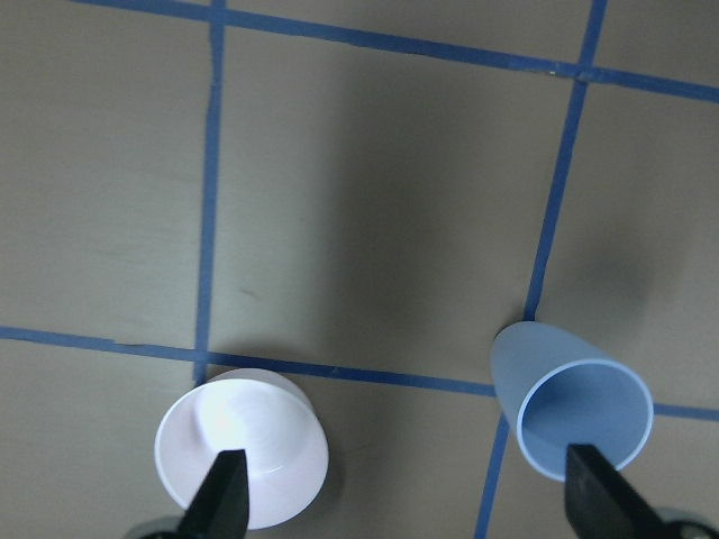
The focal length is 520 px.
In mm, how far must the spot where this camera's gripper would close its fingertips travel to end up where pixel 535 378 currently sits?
164

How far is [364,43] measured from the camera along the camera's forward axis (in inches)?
13.46

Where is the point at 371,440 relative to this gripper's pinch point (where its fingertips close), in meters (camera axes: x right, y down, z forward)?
(-0.006, 0.076, 0.250)

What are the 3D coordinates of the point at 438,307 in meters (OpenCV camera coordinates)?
(0.056, 0.026, 0.386)

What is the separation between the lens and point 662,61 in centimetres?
34.8

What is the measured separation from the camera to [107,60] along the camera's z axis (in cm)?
34.2

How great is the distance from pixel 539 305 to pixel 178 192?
0.273m

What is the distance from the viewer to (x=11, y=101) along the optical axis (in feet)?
1.137

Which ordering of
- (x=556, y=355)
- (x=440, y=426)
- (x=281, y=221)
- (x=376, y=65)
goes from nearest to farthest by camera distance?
(x=556, y=355) → (x=376, y=65) → (x=281, y=221) → (x=440, y=426)

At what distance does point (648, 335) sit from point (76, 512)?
474 millimetres

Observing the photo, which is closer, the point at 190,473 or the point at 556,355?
the point at 556,355

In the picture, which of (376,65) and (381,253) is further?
(381,253)

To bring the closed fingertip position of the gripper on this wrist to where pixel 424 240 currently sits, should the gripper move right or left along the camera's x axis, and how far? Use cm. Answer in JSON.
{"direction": "right", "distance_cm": 3.2}

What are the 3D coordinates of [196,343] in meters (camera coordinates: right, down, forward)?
(-0.124, 0.053, 0.389)

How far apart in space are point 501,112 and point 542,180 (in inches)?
2.17

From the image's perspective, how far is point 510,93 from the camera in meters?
0.351

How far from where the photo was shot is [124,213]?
0.366 meters

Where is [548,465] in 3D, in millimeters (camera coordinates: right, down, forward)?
(110, 115, 308)

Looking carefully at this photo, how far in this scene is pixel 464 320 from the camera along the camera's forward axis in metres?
0.389

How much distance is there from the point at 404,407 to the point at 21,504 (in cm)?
32.1

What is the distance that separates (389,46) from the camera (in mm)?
343

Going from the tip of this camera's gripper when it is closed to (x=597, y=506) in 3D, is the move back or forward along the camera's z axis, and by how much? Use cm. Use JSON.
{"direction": "back", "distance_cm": 3.5}

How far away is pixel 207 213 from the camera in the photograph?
367mm

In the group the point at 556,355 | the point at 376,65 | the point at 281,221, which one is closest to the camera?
the point at 556,355

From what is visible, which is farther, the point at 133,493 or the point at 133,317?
the point at 133,493

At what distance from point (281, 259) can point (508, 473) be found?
250 mm

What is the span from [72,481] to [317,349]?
227 millimetres
